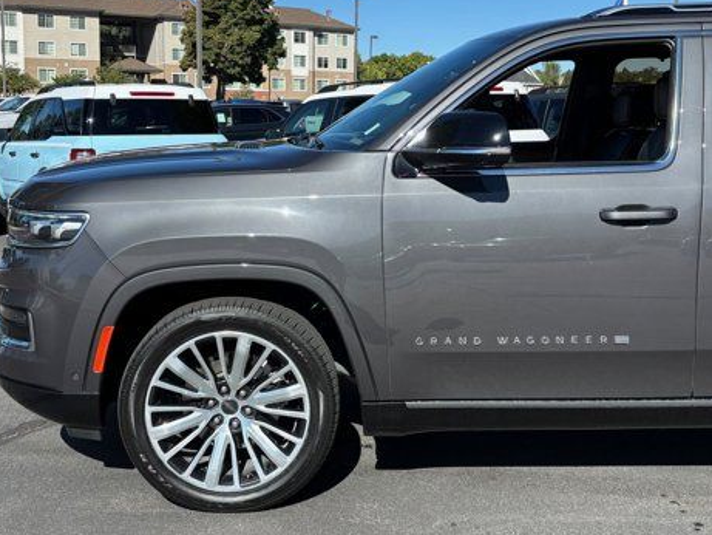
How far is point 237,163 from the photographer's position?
350 cm

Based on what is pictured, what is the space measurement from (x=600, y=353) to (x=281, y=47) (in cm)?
6036

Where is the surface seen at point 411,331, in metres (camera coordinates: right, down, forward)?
(0.22, 0.25, 3.33)

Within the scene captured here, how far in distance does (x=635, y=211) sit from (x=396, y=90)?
1.38 metres

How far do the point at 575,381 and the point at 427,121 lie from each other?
3.90ft

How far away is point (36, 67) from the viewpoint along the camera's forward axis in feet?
235

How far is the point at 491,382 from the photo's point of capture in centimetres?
340

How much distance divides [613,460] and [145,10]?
265 ft

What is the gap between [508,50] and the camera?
3.47 m

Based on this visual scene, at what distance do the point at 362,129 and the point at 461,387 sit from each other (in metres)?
1.22

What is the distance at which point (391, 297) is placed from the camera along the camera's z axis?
330 cm

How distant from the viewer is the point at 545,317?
3.31 m

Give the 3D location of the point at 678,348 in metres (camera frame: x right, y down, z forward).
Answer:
(1.26, 0.32, 3.35)

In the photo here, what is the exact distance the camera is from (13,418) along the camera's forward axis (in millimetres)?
4654

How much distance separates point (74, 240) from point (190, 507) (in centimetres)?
120

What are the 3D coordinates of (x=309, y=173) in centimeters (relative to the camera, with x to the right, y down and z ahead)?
(-18, -37, 334)

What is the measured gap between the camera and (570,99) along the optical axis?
4.65 meters

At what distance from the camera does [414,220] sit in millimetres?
3277
